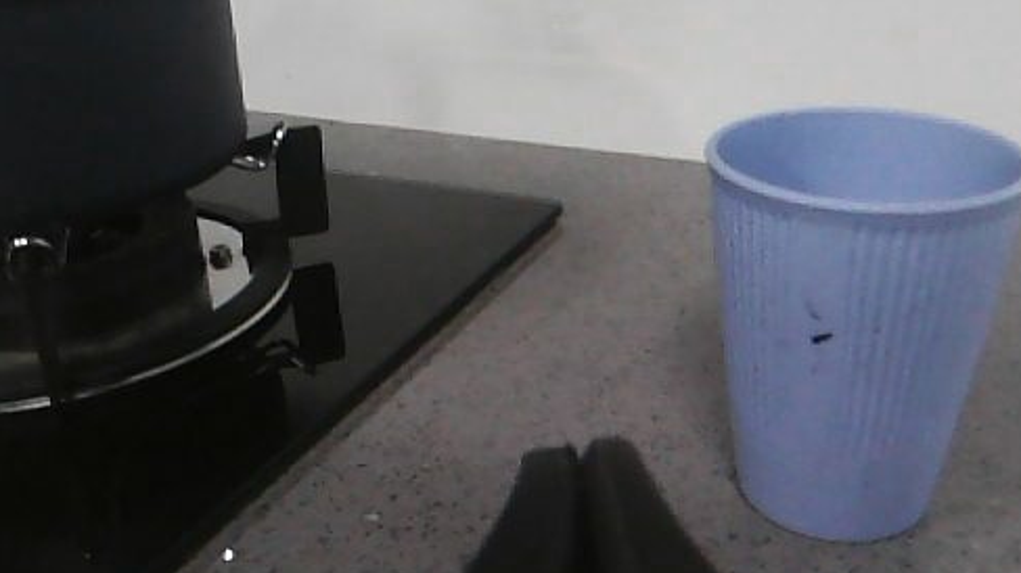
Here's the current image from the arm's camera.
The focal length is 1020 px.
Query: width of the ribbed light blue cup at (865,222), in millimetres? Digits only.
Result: 65
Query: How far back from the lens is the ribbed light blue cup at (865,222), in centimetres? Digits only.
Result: 23.0
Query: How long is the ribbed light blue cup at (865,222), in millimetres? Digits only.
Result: 123
